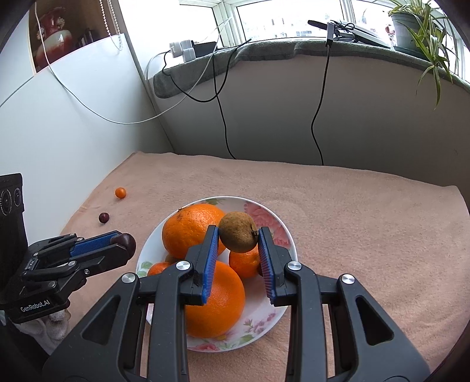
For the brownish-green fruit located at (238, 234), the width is three centimetres.
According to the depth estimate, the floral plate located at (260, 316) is thirteen centimetres from the camera.
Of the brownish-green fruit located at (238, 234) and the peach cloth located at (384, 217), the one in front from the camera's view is the brownish-green fruit.
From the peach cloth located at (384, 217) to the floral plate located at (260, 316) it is nineteen centimetres.
